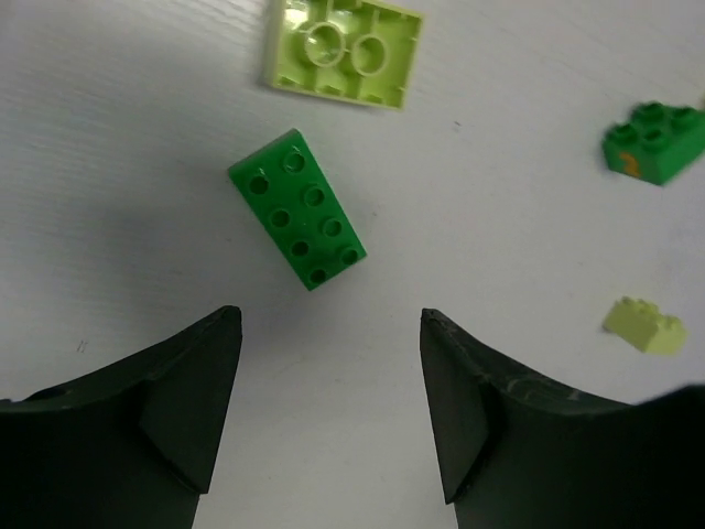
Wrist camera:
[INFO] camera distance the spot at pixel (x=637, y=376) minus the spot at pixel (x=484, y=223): 12 centimetres
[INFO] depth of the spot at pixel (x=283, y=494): 27 centimetres
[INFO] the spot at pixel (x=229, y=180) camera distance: 17 centimetres
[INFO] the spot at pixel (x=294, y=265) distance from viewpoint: 19 centimetres
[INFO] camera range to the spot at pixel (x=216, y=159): 17 centimetres
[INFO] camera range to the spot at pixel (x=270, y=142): 17 centimetres
